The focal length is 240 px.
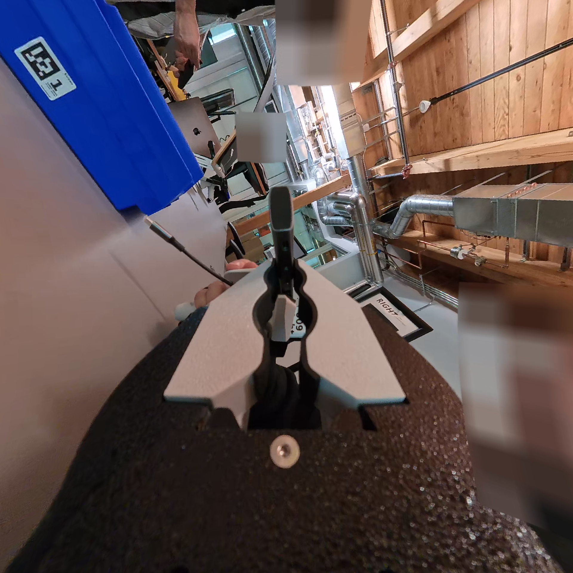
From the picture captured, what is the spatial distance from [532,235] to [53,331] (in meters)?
2.476

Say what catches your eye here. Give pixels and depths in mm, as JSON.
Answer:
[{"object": "grey table", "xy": [62, 294], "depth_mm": 170}, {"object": "free USB-C plug", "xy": [158, 228], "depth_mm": 234}, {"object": "dark grey hub", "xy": [280, 217], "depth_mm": 94}, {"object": "blue bin", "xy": [108, 124], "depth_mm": 256}]

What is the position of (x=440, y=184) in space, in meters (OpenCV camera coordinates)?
(2.090, -1.381, 3.266)

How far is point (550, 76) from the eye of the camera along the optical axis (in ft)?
6.082

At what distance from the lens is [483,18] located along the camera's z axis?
81.39 inches

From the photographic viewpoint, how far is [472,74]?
2.341 metres

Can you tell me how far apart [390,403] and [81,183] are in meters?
0.340

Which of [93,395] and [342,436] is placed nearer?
[342,436]

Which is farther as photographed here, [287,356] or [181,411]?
[287,356]

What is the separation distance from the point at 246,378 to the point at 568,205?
226.2 cm

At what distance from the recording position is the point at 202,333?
3.29 inches

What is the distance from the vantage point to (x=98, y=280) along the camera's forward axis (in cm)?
21.2

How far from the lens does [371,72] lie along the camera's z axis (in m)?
3.016

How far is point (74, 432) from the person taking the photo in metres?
0.137

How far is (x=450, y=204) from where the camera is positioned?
230.5cm

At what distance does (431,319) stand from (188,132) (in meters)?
3.467

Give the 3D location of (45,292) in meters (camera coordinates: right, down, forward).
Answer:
(-0.160, 0.004, 0.159)

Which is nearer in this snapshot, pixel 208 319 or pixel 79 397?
pixel 208 319
